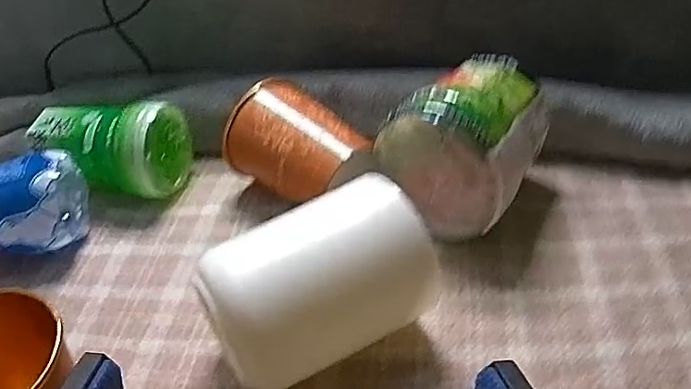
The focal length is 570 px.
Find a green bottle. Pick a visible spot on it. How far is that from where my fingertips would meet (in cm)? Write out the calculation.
Where the fingertips would meet: at (298, 374), depth ≈ 12.9 cm
Green bottle: at (138, 147), depth ≈ 35.5 cm
Ahead = object depth - fingertip depth = 35.5 - 12.9 = 22.6 cm
Right of the fingertips ≈ -10.0 cm
Down from the fingertips ≈ -8.1 cm
Straight-line distance = √(ahead² + right² + down²) = √(22.6² + (-10.0)² + (-8.1)²) = 26.0 cm
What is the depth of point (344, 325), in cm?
23.3
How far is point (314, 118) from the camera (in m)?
0.339
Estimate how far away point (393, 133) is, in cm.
30.3
